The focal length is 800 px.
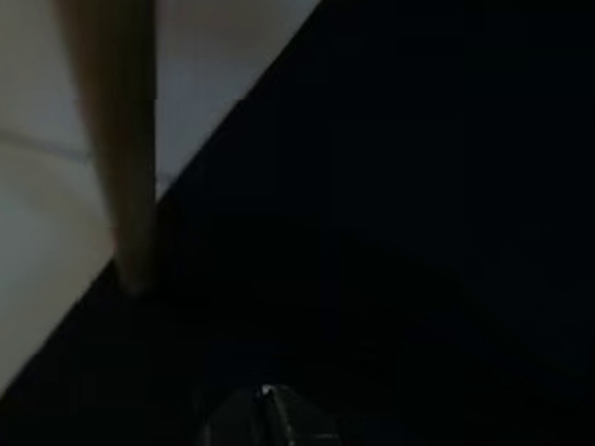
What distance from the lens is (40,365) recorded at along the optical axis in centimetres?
66.1

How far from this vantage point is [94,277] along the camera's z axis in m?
0.692

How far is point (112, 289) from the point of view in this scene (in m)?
0.684

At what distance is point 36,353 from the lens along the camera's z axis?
667 mm

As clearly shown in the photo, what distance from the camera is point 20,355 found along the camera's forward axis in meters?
0.671
